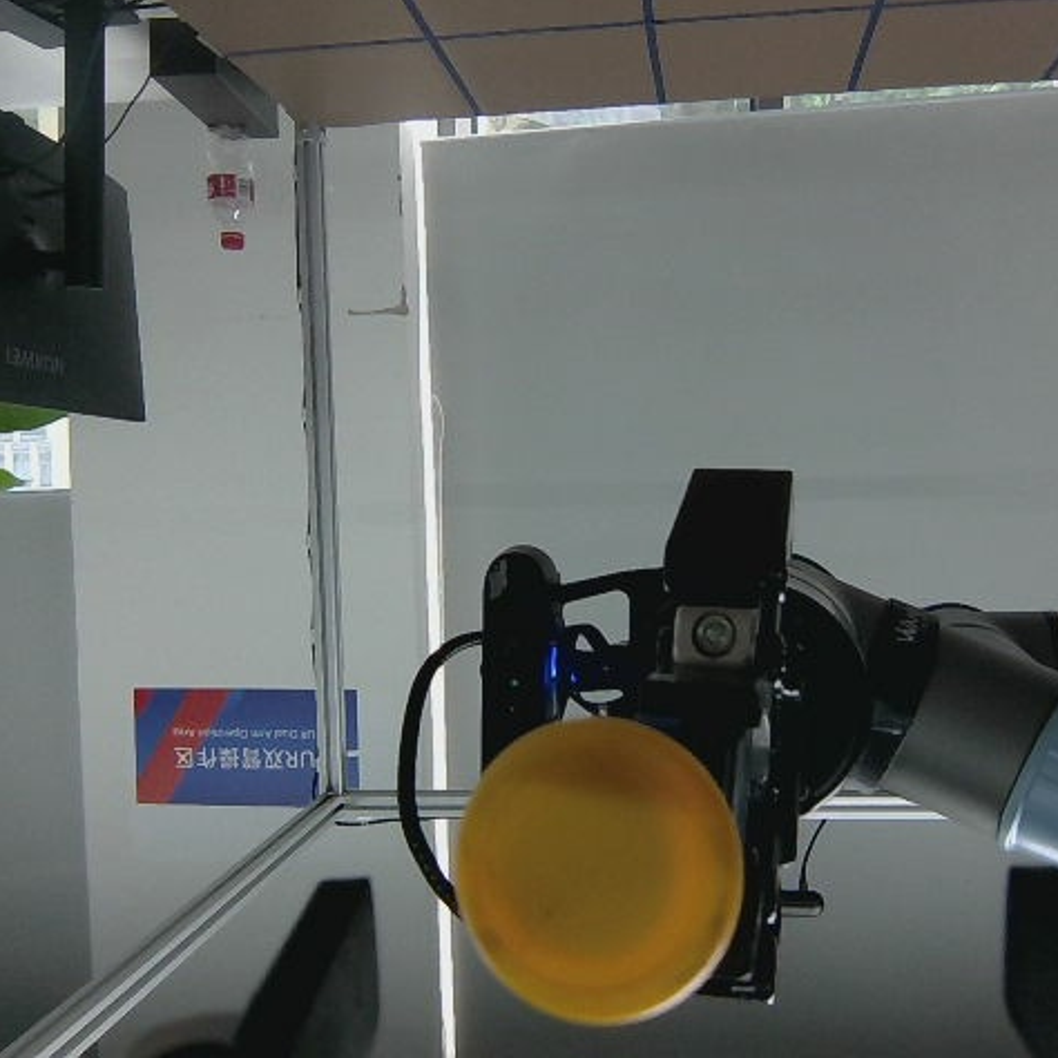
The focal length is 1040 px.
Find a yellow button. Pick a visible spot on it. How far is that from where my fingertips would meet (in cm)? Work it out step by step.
Where the fingertips would meet: pixel (683, 896), depth ≈ 16.0 cm
Yellow button: pixel (599, 847), depth ≈ 16.0 cm
Ahead = object depth − fingertip depth = 16.0 − 16.0 = 0.0 cm
Right of the fingertips ≈ -1.3 cm
Down from the fingertips ≈ -0.8 cm
Total distance = √(ahead² + right² + down²) = √(0.0² + (-1.3)² + (-0.8)²) = 1.5 cm
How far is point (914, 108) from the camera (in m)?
2.444
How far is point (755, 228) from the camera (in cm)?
250.4
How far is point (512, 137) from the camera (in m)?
2.561
